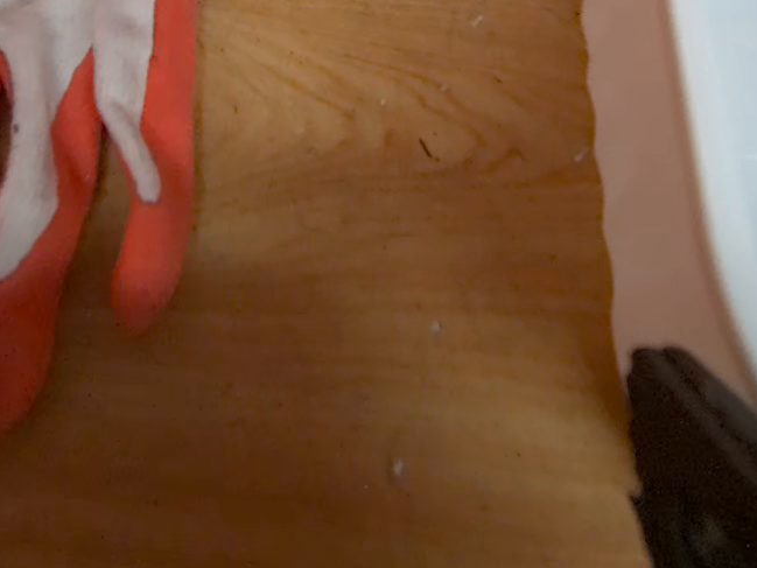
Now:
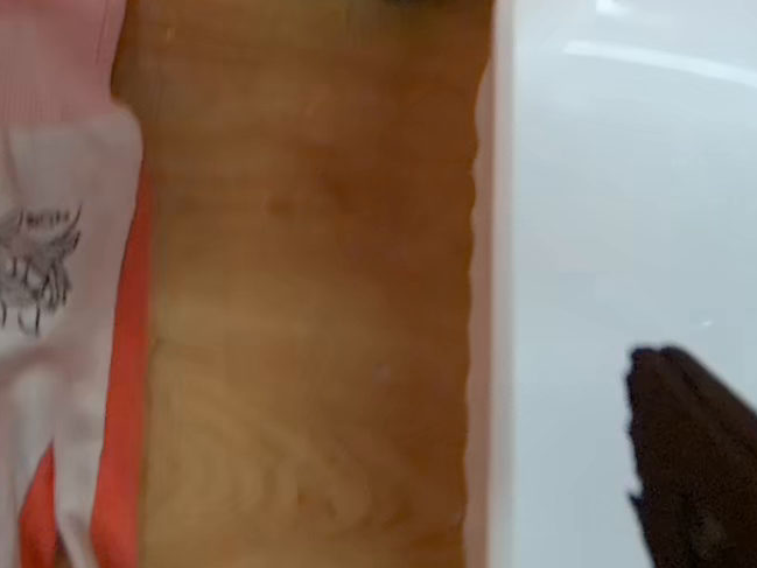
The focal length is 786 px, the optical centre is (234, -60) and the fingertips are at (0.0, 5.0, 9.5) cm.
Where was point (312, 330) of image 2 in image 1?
out of view
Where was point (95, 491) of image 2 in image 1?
[144, 94]
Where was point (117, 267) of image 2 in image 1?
out of view
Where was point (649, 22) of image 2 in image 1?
out of view
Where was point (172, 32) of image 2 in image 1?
out of view
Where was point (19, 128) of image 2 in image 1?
out of view
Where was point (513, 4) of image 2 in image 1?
out of view
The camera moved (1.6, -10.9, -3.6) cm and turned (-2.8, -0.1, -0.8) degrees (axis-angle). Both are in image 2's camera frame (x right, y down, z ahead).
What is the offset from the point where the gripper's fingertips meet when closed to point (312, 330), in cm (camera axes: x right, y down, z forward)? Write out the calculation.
Same point in image 1: out of view, so can't triangulate
Depth by eye ≈ 23.7 cm
Right of the camera ≈ 2.3 cm
Down from the camera ≈ 11.0 cm
From the fingertips = (right, down, depth) - fingertips = (2.3, 11.0, 23.7) - (0.0, 5.0, 9.5) = (2.3, 6.0, 14.2) cm
Between the fingers? no
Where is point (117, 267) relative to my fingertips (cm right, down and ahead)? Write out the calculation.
Same point in image 1: out of view, so can't triangulate
Depth by eye ≈ 23.1 cm
Right of the camera ≈ -3.5 cm
Down from the camera ≈ 9.0 cm
From the fingertips = (right, down, depth) - fingertips = (-3.5, 9.0, 23.1) - (0.0, 5.0, 9.5) = (-3.5, 4.0, 13.6) cm
Between the fingers? no
